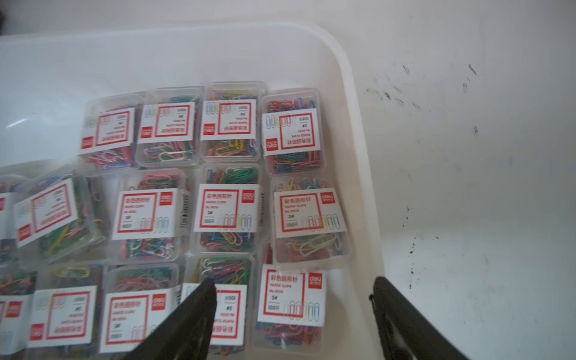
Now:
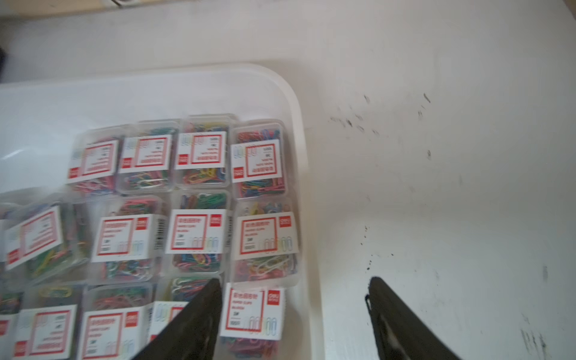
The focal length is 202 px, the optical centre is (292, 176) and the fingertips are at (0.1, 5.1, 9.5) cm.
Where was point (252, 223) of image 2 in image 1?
[291, 199]
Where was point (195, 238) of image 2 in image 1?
[226, 215]
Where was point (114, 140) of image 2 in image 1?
[130, 108]
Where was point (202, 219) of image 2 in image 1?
[233, 194]
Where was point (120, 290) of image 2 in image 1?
[143, 271]
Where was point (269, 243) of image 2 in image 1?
[313, 220]
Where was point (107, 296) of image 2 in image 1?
[129, 277]
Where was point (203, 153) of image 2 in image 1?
[231, 122]
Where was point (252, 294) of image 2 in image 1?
[291, 277]
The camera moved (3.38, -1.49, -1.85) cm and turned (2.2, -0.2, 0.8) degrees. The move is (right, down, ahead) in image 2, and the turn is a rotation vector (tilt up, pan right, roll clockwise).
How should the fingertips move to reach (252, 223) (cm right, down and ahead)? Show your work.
In image 1: (291, 199)
Lens distortion: small
Corrected for the turn = (291, 199) rotated by (-2.2, 0.2, -0.8) degrees = (292, 207)
Parallax in x = 292 - 252 = 40 px
Pixels from centre = 292 - 292 = 0 px
Depth = (focal length * move right - pixels from centre * move ahead) / parallax = (202 * 3.38 - 0 * (-1.85)) / 40 = (682.76 - 0) / 40 = 682.76 / 40 = 17.1 cm
Right of the camera ~ -3.4 cm
Down from the camera ~ 3.7 cm
From the fingertips = (right, down, depth) - fingertips = (-3.4, 3.7, 17.1) - (0.1, 5.1, 9.5) = (-3.5, -1.4, 7.6) cm
Between the fingers? no
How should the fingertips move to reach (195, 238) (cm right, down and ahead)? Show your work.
In image 1: (226, 215)
Lens distortion: small
Corrected for the turn = (226, 215) rotated by (-2.2, 0.2, -0.8) degrees = (227, 224)
Parallax in x = 227 - 195 = 32 px
Pixels from centre = 227 - 292 = -65 px
Depth = (focal length * move right - pixels from centre * move ahead) / parallax = (202 * 3.38 - (-65) * (-1.85)) / 32 = (682.76 - 120.25) / 32 = 562.51 / 32 = 17.6 cm
Right of the camera ~ -8.5 cm
Down from the camera ~ 5.0 cm
From the fingertips = (right, down, depth) - fingertips = (-8.5, 5.0, 17.6) - (0.1, 5.1, 9.5) = (-8.6, -0.1, 8.1) cm
Between the fingers? no
